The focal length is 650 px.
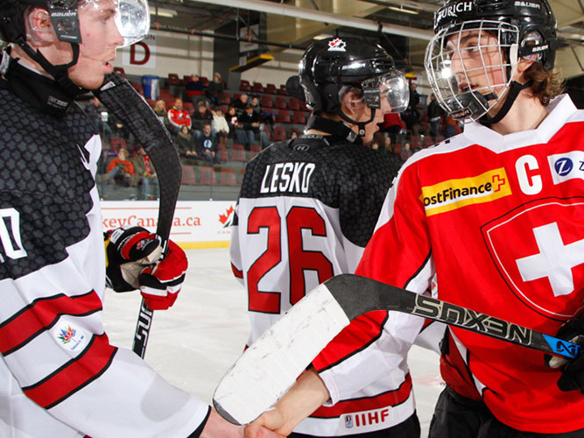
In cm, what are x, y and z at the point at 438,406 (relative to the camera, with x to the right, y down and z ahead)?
(35, 45, 156)

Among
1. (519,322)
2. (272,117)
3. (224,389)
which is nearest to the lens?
(224,389)

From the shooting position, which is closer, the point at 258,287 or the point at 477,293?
the point at 477,293

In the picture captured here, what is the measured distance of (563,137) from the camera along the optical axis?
52.2 inches

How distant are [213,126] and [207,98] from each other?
4.37 meters

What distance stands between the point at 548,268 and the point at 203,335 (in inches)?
132

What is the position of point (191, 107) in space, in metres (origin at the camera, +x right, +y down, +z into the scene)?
(-2.13, -2.36, 13.87)

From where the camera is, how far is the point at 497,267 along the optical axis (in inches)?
50.9

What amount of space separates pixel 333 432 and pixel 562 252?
0.86 meters

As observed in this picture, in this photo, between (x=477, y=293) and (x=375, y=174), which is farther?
(x=375, y=174)

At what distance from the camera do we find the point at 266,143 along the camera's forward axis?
1130 cm

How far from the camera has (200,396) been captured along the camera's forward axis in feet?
10.6

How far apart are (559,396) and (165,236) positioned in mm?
1045

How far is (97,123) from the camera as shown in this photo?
372 inches

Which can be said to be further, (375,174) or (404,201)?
(375,174)

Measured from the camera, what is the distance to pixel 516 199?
1293 millimetres

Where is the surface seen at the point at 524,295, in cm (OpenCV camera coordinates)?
(46, 15, 128)

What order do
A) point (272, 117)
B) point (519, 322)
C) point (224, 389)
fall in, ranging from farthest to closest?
1. point (272, 117)
2. point (519, 322)
3. point (224, 389)

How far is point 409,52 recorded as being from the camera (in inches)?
703

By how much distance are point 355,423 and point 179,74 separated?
50.8ft

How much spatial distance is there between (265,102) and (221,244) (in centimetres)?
749

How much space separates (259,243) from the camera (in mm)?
2007

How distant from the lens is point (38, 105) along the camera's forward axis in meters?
1.21
